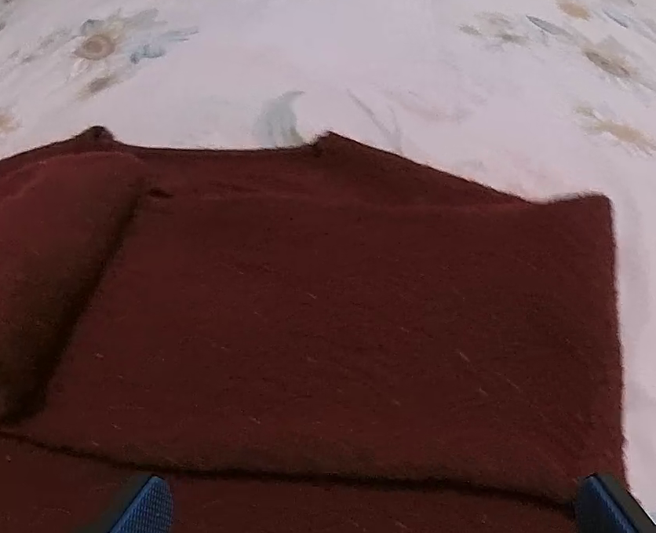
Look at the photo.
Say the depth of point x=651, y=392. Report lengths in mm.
203

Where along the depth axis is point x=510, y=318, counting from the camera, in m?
0.210

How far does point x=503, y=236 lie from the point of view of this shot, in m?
0.236

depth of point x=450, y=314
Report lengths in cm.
21.4

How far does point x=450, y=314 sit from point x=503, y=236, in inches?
2.1

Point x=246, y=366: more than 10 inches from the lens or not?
no

